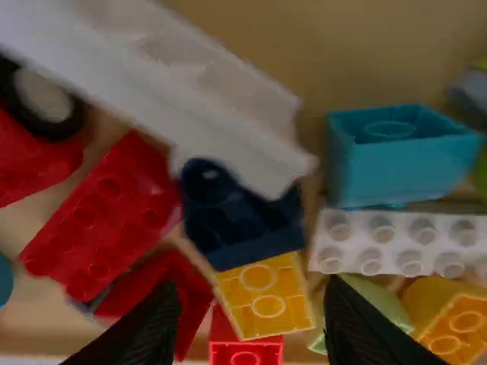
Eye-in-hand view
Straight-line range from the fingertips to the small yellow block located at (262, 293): 0.02 m.
